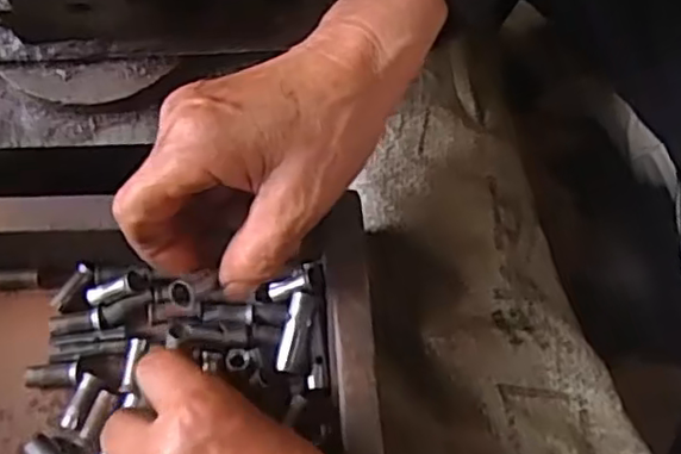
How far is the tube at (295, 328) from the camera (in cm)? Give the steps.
Opposite edges: (302, 292), (289, 374)
Real size ~ 4.0 cm
Size in the image = sqrt((302 - 289)**2 + (374 - 292)**2) = 83 px
Focal length ~ 750 px
Distance = focal length * real size / size in the image = 750 * 4.0 / 83 = 36.1 cm
